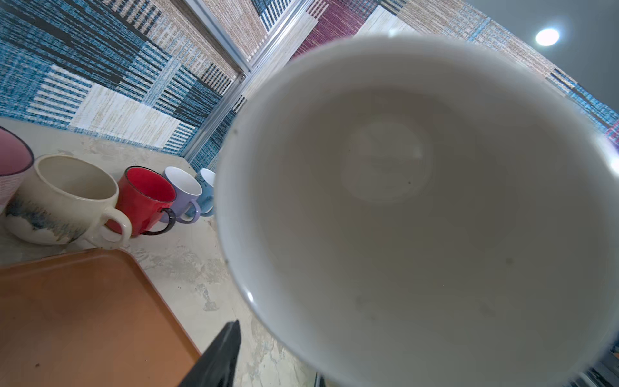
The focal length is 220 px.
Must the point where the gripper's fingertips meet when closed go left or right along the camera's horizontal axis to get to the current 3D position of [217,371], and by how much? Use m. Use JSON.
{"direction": "left", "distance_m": 0.024}

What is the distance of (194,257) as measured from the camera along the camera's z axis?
0.46m

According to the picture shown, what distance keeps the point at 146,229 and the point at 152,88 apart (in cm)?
38.7

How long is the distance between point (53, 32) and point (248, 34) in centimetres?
45.4

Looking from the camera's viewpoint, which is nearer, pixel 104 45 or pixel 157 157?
pixel 104 45

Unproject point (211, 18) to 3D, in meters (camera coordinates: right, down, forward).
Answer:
(-0.210, -0.390, 0.537)

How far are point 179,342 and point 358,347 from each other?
342 mm

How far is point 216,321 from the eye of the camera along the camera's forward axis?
0.38 m

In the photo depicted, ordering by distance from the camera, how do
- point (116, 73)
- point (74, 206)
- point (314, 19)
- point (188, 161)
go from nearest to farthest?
point (74, 206), point (116, 73), point (314, 19), point (188, 161)

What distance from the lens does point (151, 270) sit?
0.36 metres

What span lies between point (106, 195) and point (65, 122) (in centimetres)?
32.3

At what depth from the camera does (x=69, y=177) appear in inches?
11.83

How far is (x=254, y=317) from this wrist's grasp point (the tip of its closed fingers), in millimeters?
426

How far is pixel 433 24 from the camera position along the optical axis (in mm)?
651

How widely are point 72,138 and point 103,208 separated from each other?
11.75 inches

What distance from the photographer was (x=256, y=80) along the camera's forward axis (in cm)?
78.4

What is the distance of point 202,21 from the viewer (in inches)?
20.60

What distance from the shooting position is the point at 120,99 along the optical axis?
1.764ft

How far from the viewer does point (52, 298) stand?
24.3cm

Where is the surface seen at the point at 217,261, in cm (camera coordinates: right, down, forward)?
(-18.5, 16.2, 50.3)

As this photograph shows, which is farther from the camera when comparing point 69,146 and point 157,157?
point 157,157

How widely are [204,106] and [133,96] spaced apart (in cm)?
22.6

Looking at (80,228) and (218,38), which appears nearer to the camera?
(80,228)

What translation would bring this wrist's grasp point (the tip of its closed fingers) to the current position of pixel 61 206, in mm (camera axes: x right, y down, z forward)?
(-270, -29, 155)

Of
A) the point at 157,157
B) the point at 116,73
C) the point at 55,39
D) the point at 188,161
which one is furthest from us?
the point at 188,161

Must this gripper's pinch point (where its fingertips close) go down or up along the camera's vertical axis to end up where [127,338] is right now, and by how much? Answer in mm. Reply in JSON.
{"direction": "down", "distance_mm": 125}

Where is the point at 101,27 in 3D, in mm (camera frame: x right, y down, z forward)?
(-384, -292, 424)
